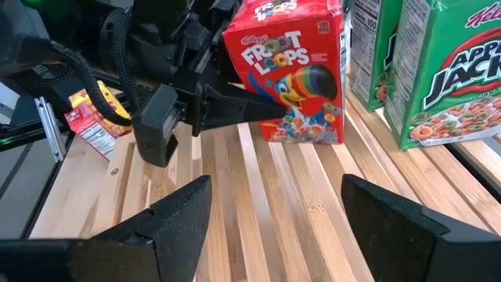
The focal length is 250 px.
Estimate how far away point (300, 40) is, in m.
0.16
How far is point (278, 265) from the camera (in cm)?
17.8
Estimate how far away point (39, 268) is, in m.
0.04
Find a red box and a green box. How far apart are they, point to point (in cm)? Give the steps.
Red box: at (284, 34), depth ≈ 16.2 cm
Green box: at (442, 106), depth ≈ 17.4 cm
Offset in the image plane ≈ 12.0 cm
Depth offset = 17.4 - 16.2 = 1.2 cm
Straight-line distance = √(offset in the image plane² + depth offset²) = √(12.0² + 1.2²) = 12.1 cm
